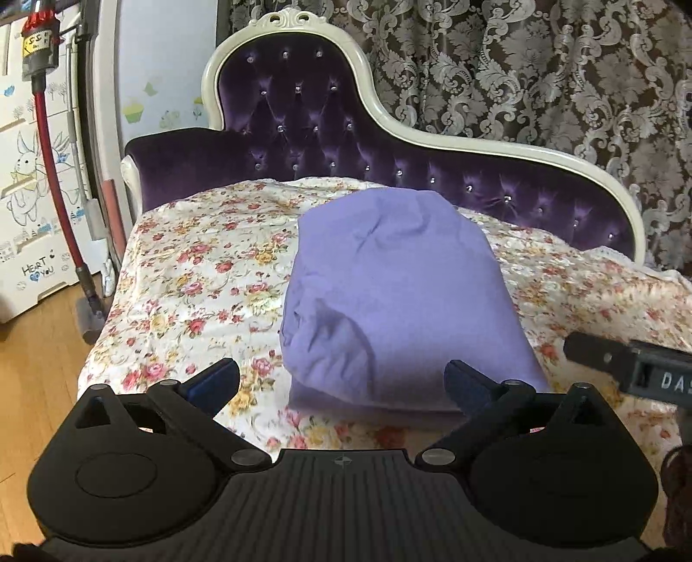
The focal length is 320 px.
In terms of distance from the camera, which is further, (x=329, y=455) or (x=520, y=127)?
(x=520, y=127)

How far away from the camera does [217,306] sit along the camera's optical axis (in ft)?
1.154

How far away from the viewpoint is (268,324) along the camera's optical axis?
0.329 m

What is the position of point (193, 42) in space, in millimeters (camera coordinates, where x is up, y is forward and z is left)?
(728, 658, 454)

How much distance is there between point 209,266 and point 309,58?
66.6 centimetres

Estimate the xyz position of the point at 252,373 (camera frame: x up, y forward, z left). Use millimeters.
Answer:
(-80, 277, 85)

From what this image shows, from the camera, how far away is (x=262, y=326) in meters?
0.328

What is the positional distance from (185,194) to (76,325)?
0.682 m

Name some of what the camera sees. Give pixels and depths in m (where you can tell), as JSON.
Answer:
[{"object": "wooden floor", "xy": [35, 381]}, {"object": "red stick vacuum", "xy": [54, 173]}, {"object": "folded lavender garment", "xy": [398, 298]}, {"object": "patterned curtain", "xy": [519, 65], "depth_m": 0.481}, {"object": "tufted purple backrest", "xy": [303, 113], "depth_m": 0.778}]

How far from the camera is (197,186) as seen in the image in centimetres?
70.6

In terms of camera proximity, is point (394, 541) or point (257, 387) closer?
point (394, 541)

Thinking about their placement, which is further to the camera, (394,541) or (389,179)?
(389,179)

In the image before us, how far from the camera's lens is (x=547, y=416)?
76 mm

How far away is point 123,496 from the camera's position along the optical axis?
0.039 meters

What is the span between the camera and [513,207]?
0.650m

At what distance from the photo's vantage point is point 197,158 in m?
0.698

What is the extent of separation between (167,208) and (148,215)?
48 mm

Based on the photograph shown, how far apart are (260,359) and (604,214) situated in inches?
29.04
